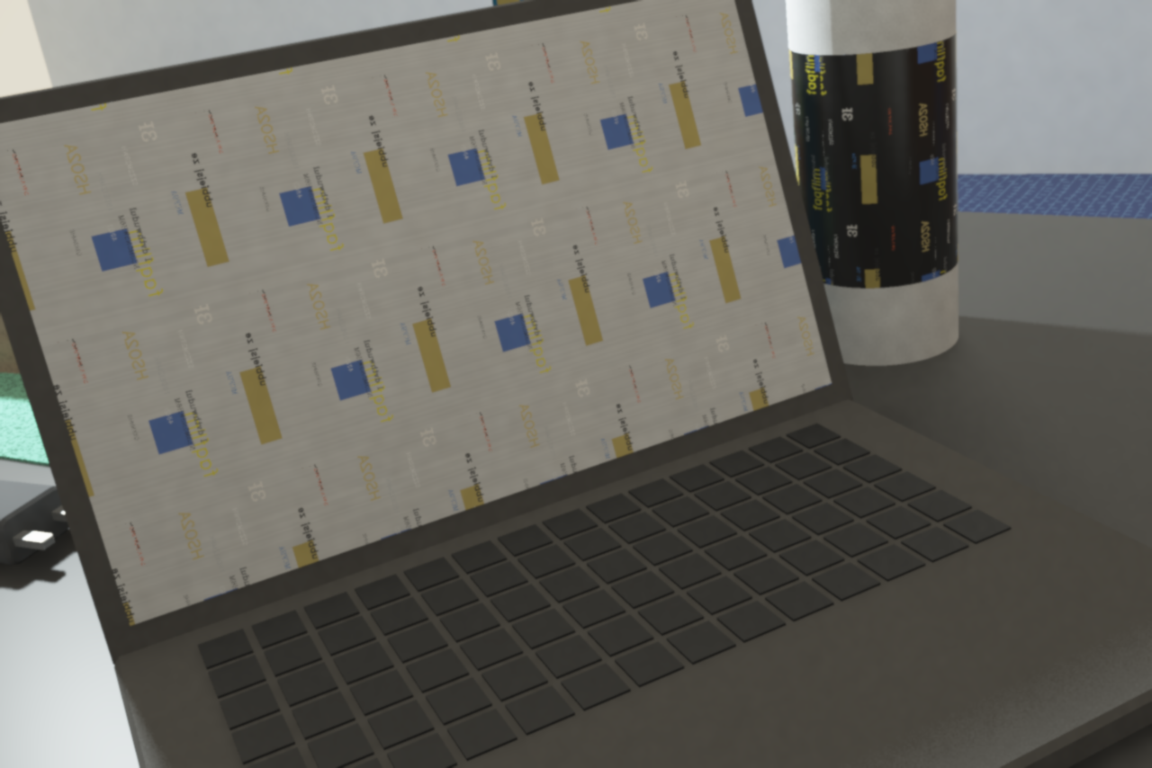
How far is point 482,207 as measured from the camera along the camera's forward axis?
0.48 m

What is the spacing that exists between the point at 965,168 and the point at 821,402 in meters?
3.72

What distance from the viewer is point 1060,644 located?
36.8 cm

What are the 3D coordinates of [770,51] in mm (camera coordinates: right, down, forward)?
(654, -1117, 4140)

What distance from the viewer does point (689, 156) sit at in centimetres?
51.4

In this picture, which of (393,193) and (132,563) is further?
(393,193)

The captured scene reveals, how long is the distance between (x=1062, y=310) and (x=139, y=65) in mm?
5516

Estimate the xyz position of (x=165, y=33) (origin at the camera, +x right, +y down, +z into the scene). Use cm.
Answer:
(-178.5, -152.3, 535.6)

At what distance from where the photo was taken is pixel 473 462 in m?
0.48

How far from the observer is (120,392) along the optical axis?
429 mm

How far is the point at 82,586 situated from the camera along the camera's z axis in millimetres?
501

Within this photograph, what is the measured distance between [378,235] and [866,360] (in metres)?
0.26

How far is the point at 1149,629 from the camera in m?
0.37

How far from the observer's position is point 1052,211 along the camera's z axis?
3.53 metres

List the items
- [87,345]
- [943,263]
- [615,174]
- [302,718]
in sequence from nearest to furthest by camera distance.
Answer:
[302,718]
[87,345]
[615,174]
[943,263]

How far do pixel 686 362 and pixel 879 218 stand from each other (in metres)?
0.13

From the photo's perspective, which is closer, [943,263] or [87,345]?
[87,345]
